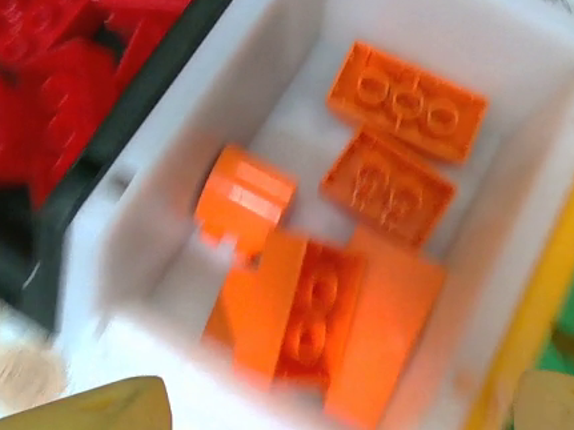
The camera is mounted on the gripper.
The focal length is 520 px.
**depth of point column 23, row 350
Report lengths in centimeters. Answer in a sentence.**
The camera is separated from point column 23, row 350 by 21.9 cm.

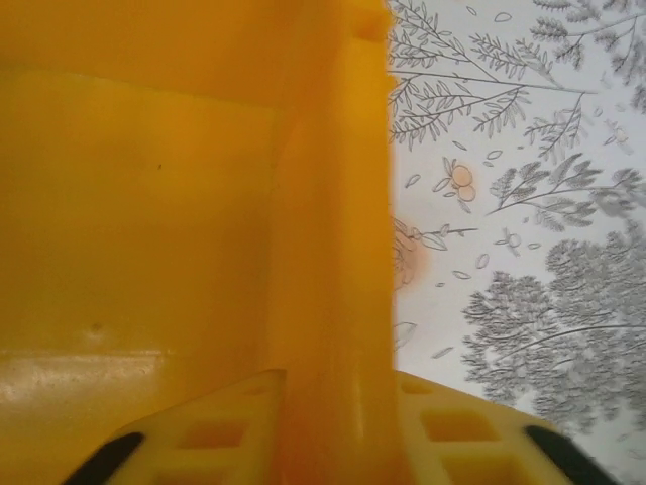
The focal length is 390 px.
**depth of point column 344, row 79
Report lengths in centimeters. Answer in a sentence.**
The camera is separated from point column 344, row 79 by 7.4 cm.

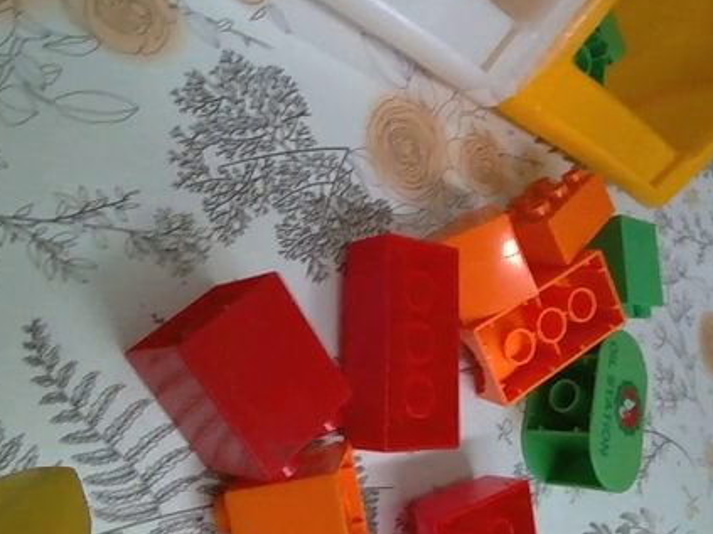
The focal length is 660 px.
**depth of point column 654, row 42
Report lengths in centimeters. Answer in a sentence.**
The camera is separated from point column 654, row 42 by 31.5 cm.

